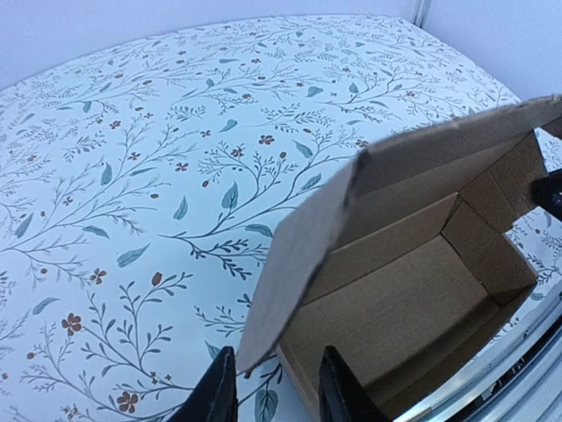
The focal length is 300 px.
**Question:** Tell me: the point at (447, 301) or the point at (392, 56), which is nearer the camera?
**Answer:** The point at (447, 301) is closer to the camera.

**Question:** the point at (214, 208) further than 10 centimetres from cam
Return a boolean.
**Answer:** True

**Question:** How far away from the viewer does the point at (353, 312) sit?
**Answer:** The camera is 19.9 centimetres from the point at (353, 312).

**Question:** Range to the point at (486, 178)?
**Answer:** Estimated at 17.8 centimetres.

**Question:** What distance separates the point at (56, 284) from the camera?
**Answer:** Roughly 20.3 centimetres from the viewpoint.

